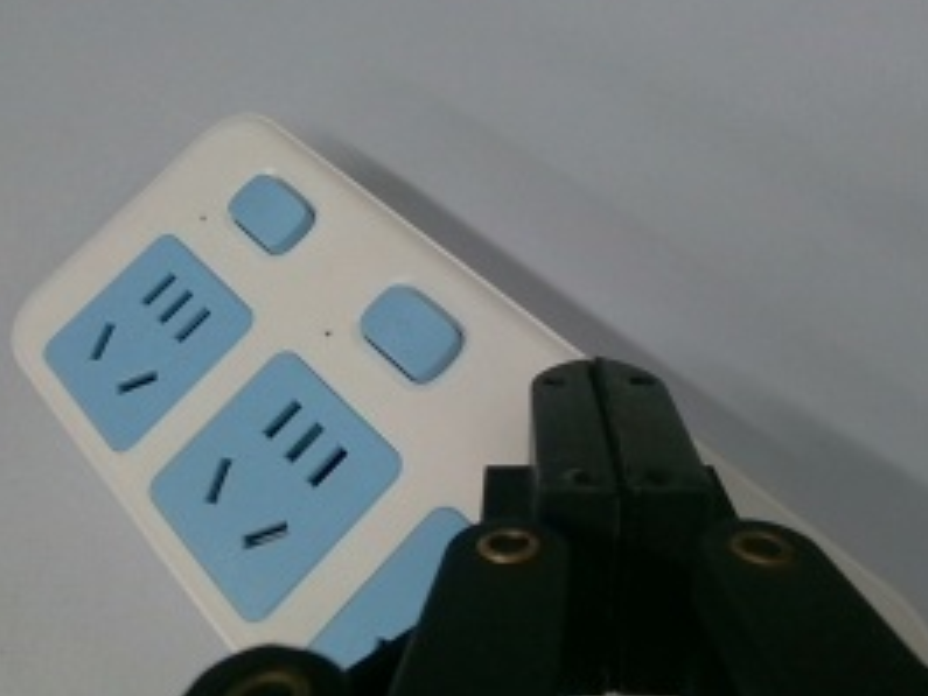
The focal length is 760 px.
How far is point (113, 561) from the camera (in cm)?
15.8
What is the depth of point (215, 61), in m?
0.21
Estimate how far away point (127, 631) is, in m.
0.15
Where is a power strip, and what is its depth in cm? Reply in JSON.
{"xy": [281, 365], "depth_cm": 13.1}
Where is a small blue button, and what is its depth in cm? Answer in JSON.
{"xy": [271, 208], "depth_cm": 14.5}
